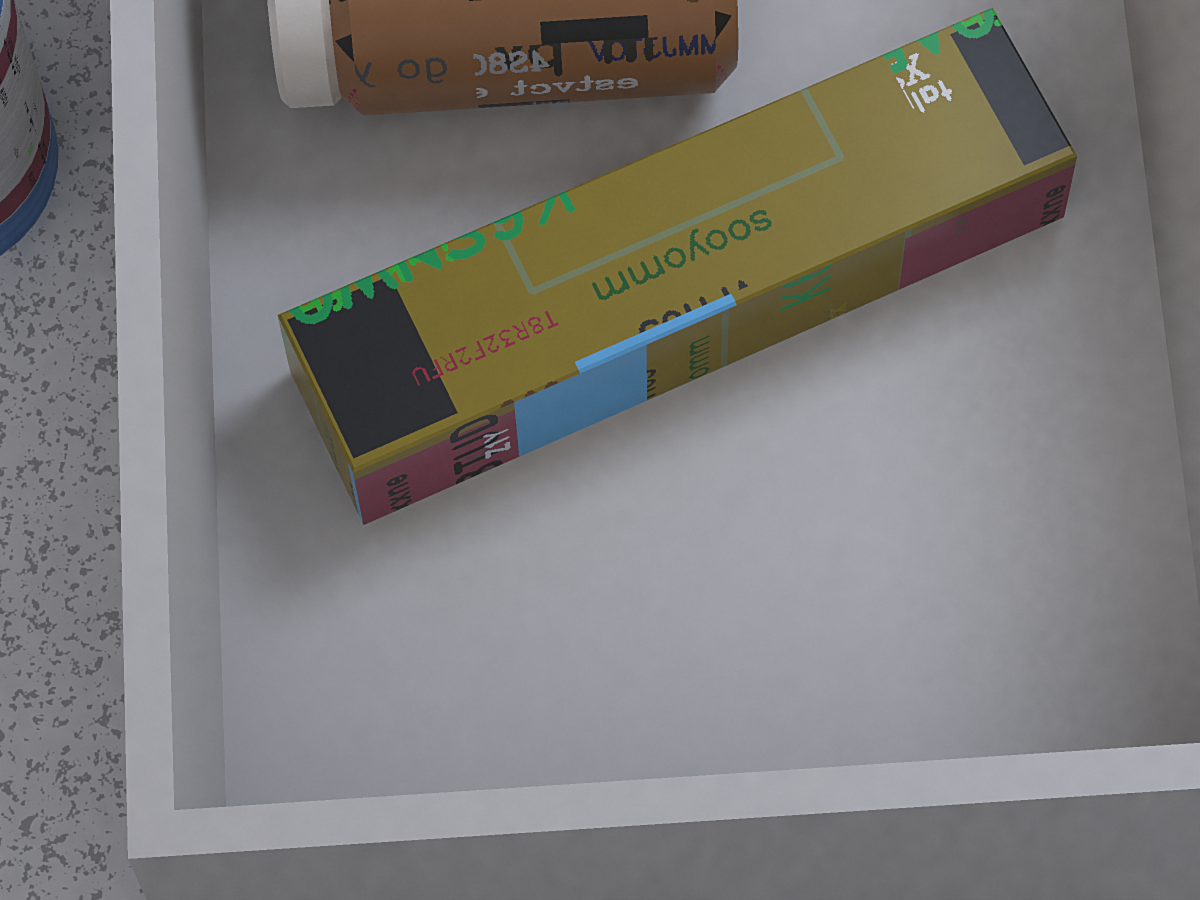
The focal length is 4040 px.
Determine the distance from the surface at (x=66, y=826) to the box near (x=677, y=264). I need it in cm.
about 20.1 centimeters
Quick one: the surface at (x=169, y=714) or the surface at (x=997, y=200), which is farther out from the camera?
the surface at (x=997, y=200)
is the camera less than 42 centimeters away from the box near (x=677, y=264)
no
